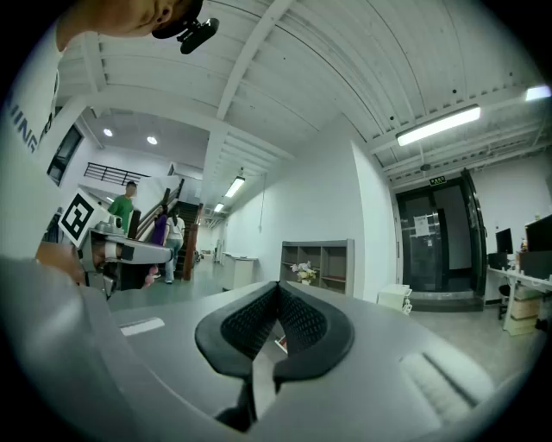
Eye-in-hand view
Q: distance between the point at (256, 274) and the point at (387, 261)? Answer in feet.
Answer: 6.9 ft.
What distance is the point at (170, 278) from the camera at? Answer in feet.
Answer: 6.7 ft.
More than 9 ft between the camera and the point at (275, 232)?
Answer: No.
Of the point at (203, 274) and the point at (256, 274), is the latter farther from the camera?
Answer: No.
What's the depth of the point at (272, 224) in this frame? Answer in feet.
Answer: 7.2 ft.
Range to the point at (387, 261)? Answer in feet.
Answer: 4.1 ft.
How far away from the viewer does the point at (300, 142) sit? Answer in feet.
Answer: 6.2 ft.
